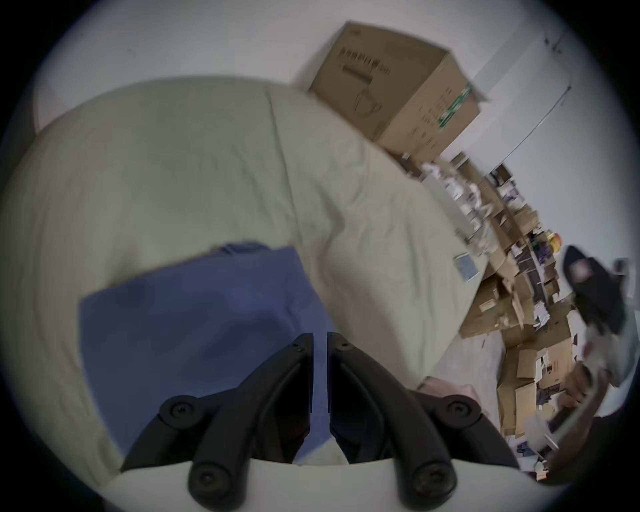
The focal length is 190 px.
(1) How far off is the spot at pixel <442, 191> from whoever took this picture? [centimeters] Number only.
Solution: 59.0
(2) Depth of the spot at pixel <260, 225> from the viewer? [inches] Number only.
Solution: 8.3
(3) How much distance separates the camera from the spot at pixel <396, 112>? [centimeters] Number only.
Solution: 48.8
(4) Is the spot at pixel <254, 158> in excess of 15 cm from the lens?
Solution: yes
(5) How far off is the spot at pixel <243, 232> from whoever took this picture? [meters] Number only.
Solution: 0.197
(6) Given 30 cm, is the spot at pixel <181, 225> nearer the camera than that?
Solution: yes
